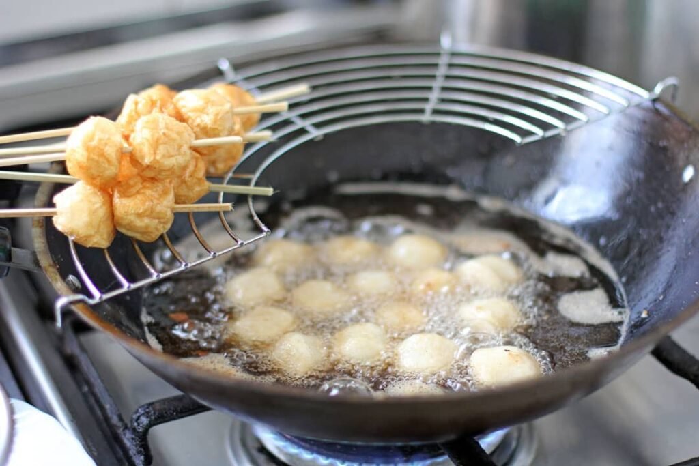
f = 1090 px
**Question:** Please identify which of the fish ball at (x=502, y=366) and the spot at (x=639, y=29) is nearest the camera. Reply in plain English.
**Answer:** Looking at the fish ball at (x=502, y=366) and the spot at (x=639, y=29), what sits nearer the lens is the fish ball at (x=502, y=366).

**Question:** Distance between the fish ball at (x=502, y=366) and the fried fish ball at (x=95, y=151) please
Reply in plain English.
**Answer:** The fish ball at (x=502, y=366) and the fried fish ball at (x=95, y=151) sit about 0.229 m from each other.

**Question:** how much further back is the spot at (x=149, y=35) compared to the spot at (x=573, y=295)
Reply in plain English.
**Answer:** Behind the spot at (x=573, y=295), at a greater camera distance, sits the spot at (x=149, y=35), by 0.197 m.

**Question:** Estimate depth: the fried fish ball at (x=95, y=151). Reply in plain English.
**Answer:** By my estimate, the fried fish ball at (x=95, y=151) is 0.525 m from the camera.

**Question:** Not the pixel distance, the real one: how far is the spot at (x=573, y=295) from the spot at (x=639, y=29)? Reply in plain English.
**Answer:** The estimated distance from the spot at (x=639, y=29) to the spot at (x=573, y=295) is 0.280 m.

**Question:** The spot at (x=532, y=286) closer than 0.26 m to the lens? Answer yes or no.
**Answer:** No.

**Question:** In three-dimensional space, how far apart are the spot at (x=532, y=286) and the spot at (x=149, y=35)? Reply in plain English.
**Answer:** In the real scene, the spot at (x=532, y=286) and the spot at (x=149, y=35) are separated by 0.369 m, point to point.

